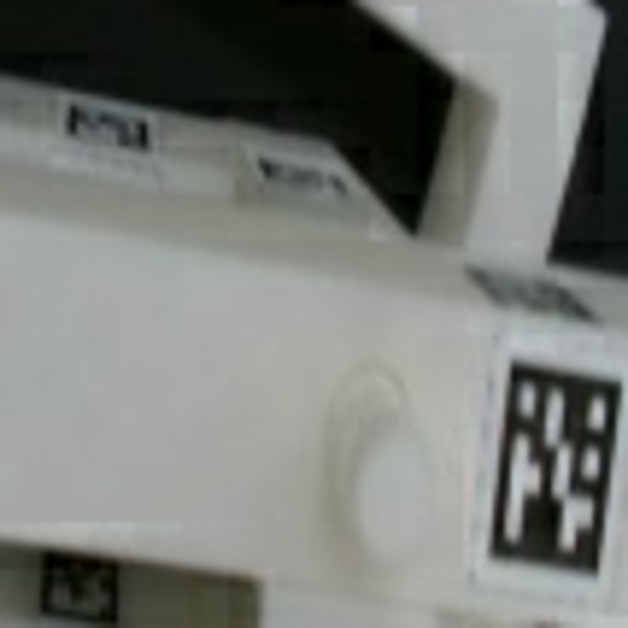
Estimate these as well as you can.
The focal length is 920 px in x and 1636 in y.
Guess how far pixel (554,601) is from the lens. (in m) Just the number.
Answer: 0.166
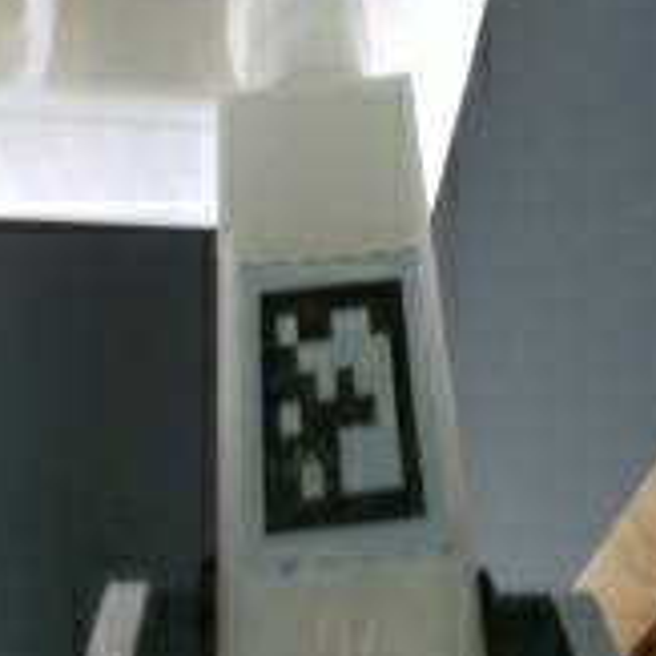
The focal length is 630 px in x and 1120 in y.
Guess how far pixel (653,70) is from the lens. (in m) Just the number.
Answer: 0.187
